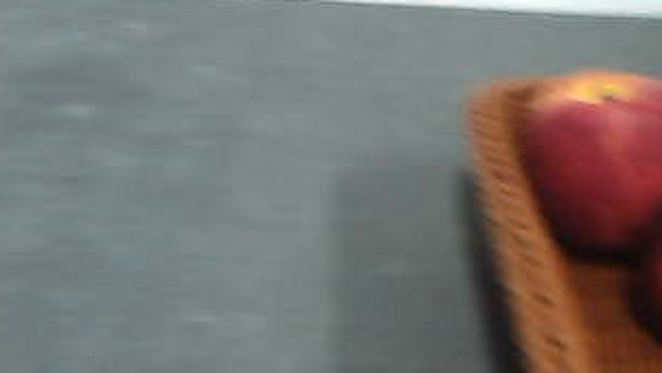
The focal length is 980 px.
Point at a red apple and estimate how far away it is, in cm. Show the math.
Position in the image: (607, 149)
Edge pixels: (607, 74), (607, 253)
Apparent span = 253 - 74 = 179 px
Real span ≈ 7.3 cm
Distance from the camera = focal length × real span / apparent span = 980 × 7.3 / 179 = 40.0 cm
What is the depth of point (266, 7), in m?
0.701
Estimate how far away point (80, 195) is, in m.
0.451
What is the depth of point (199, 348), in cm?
36.0
